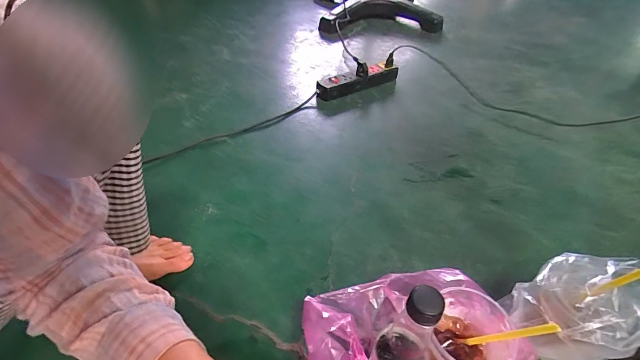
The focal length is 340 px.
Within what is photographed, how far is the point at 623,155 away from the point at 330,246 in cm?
74.5

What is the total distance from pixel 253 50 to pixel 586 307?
3.580ft

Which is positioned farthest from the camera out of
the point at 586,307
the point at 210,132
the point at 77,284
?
the point at 210,132

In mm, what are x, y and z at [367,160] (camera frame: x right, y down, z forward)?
(106, -45, 759)

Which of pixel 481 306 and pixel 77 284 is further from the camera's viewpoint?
pixel 481 306

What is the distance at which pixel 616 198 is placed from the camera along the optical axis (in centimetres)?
70.4

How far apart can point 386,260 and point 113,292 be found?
0.42m

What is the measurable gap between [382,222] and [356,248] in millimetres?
80

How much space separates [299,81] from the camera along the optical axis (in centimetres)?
105.1

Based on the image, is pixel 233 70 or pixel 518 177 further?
pixel 233 70

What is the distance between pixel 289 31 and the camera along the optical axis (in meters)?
1.34

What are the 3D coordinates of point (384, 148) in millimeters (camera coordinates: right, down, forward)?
(150, -73, 794)

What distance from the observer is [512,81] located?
112.1 centimetres

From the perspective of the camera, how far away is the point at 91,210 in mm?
273

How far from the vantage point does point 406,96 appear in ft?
3.35

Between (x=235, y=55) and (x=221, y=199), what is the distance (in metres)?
0.66

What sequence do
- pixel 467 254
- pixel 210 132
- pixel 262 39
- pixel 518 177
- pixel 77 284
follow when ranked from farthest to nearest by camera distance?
pixel 262 39 → pixel 210 132 → pixel 518 177 → pixel 467 254 → pixel 77 284

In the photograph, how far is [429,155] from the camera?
79.1cm

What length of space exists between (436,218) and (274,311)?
0.34 m

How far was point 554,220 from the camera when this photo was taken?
0.65 m

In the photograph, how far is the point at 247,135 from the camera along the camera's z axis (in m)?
0.81

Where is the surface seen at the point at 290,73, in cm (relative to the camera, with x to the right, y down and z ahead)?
(-9.2, -33.5, 106.9)

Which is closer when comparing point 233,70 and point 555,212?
point 555,212
